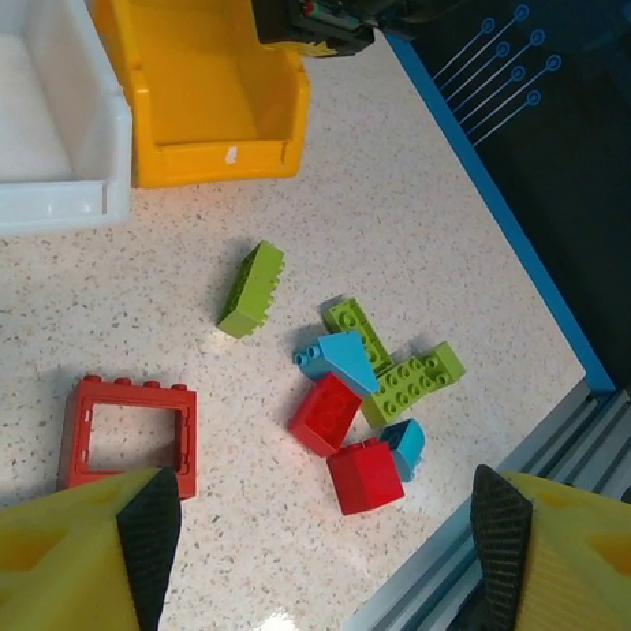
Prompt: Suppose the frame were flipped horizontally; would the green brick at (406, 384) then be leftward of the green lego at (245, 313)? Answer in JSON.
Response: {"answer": "yes"}

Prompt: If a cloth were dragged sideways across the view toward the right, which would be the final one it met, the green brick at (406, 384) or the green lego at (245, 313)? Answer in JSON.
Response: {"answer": "the green brick"}

